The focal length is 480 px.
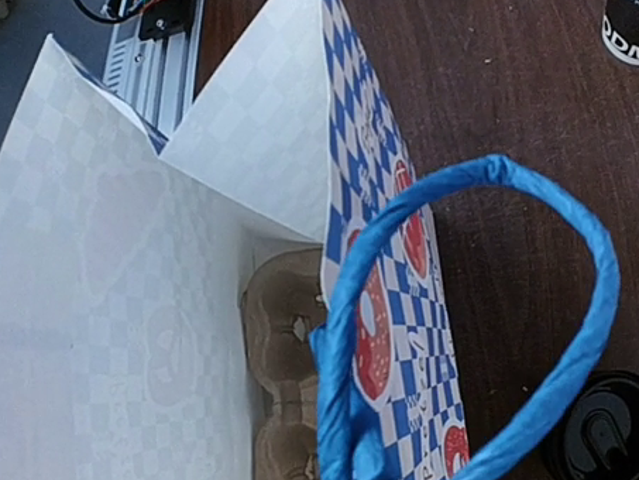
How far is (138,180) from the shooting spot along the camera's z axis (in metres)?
0.225

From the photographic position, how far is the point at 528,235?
0.349 metres

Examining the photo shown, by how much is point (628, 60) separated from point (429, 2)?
0.654ft

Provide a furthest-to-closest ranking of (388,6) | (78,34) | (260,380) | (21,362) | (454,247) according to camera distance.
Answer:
(78,34) → (388,6) → (454,247) → (260,380) → (21,362)

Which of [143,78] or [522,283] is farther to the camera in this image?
[143,78]

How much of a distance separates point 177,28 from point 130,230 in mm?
368

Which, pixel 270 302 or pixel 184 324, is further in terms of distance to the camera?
pixel 270 302

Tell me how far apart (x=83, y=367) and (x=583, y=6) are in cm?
49.8

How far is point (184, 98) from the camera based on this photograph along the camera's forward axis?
46.7cm

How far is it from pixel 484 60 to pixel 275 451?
1.205 ft

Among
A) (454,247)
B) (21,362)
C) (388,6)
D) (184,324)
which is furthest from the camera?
(388,6)

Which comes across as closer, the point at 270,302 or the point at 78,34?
the point at 270,302

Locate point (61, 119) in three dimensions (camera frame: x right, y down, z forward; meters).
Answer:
(-0.107, -0.050, 0.175)

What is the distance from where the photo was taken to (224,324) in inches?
12.03

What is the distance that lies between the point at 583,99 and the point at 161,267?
0.362m

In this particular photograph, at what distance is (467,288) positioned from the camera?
352mm

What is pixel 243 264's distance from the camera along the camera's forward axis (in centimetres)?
34.6

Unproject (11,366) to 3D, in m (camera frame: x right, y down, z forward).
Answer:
(-0.105, 0.042, 0.136)

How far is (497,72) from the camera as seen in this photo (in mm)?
389

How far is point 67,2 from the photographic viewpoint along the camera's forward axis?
58.3 cm

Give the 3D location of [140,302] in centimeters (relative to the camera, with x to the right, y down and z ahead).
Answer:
(-8.5, 2.9, 21.6)

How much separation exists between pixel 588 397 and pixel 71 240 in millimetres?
322

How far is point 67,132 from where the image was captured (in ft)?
0.585
